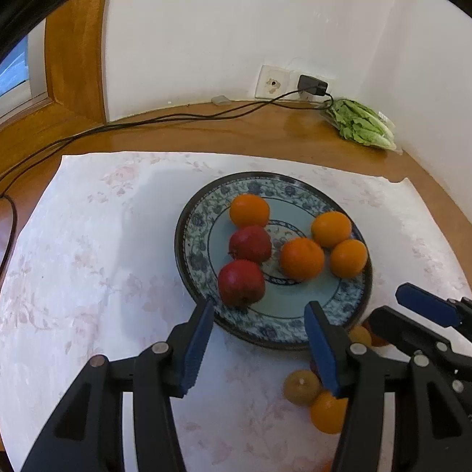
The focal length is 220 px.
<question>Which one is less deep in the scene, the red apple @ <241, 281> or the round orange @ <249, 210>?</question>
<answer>the red apple</answer>
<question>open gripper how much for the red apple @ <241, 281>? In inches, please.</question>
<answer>1.2 inches</answer>
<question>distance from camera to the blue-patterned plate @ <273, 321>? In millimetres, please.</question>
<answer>155 millimetres</answer>
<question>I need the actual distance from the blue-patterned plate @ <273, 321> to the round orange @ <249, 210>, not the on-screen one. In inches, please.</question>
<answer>3.5 inches</answer>
